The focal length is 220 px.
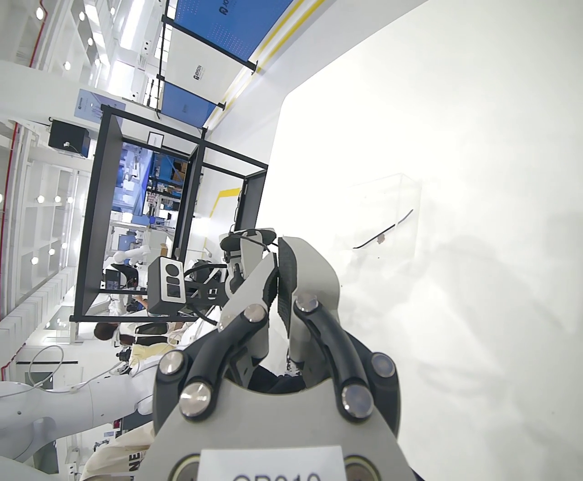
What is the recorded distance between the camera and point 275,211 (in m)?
0.58

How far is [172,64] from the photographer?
3.19 metres

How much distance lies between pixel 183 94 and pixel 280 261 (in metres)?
4.74

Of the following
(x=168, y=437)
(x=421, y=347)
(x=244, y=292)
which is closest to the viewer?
(x=168, y=437)

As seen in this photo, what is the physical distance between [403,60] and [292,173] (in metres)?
0.30

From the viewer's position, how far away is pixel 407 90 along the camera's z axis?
1.045 feet

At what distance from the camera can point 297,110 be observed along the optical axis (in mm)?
586

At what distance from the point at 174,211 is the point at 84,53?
10.310ft

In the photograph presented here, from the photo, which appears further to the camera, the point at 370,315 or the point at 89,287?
the point at 89,287

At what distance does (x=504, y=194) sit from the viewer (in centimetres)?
20.2

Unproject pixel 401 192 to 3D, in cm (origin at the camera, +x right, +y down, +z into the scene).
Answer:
(15.8, -5.4, 29.7)

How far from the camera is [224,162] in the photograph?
3179 mm

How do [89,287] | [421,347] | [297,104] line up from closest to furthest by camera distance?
1. [421,347]
2. [297,104]
3. [89,287]

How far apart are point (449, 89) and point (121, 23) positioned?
5720 mm

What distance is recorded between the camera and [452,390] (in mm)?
208

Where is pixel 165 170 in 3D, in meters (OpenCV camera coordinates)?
(-2.215, -1.126, 3.964)

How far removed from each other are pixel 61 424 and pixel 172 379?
575 millimetres

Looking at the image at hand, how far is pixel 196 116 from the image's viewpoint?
421.2 cm

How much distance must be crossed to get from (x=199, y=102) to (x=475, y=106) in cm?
462.7

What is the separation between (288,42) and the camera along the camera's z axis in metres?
2.35

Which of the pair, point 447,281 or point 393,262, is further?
point 393,262

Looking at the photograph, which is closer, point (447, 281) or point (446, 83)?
point (447, 281)

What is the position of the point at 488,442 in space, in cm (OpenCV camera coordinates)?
(18.5, 19.1, 17.2)
